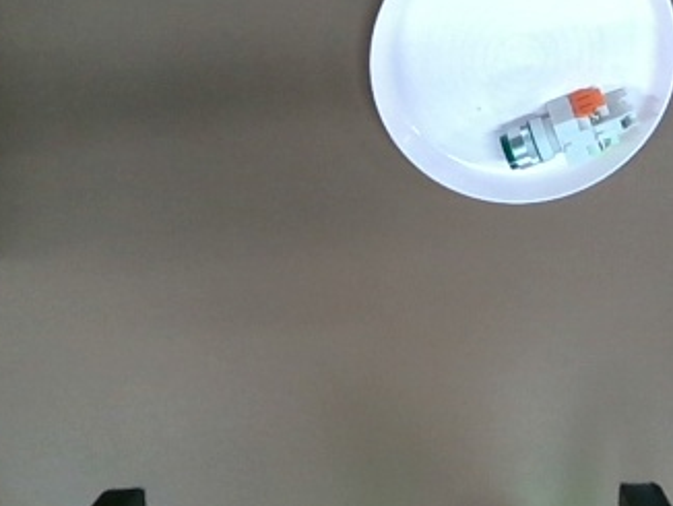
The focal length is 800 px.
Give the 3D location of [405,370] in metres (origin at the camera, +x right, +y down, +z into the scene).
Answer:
(0.055, 0.091, 0.624)

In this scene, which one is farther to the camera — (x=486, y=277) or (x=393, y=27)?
(x=486, y=277)

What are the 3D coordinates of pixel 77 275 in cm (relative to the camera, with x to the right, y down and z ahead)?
(-18.5, 1.6, 60.4)

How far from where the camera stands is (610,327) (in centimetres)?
58.3

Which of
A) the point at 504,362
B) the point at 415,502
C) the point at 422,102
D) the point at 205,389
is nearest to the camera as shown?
the point at 422,102

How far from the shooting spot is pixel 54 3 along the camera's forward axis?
1.625 feet

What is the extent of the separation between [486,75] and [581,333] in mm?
220

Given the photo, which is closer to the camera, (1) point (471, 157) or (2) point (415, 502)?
(1) point (471, 157)

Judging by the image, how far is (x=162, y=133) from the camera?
535 mm

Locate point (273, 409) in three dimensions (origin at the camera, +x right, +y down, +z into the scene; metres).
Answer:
(-0.048, 0.125, 0.658)

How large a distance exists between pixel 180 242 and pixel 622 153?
308 mm

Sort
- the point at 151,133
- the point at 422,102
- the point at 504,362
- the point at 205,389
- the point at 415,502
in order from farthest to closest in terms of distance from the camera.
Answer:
the point at 415,502, the point at 205,389, the point at 504,362, the point at 151,133, the point at 422,102

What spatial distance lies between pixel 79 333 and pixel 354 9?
32.9 cm

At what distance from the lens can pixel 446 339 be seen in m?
0.604

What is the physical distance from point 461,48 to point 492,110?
0.149 feet

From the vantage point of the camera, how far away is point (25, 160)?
0.557 m

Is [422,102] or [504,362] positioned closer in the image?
[422,102]

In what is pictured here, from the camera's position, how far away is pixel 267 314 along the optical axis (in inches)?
23.86

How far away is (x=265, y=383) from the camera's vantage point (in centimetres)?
64.3

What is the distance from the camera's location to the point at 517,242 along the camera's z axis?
1.808 feet

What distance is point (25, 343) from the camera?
64.4 cm

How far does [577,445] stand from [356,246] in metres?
0.260

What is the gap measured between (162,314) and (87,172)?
122mm
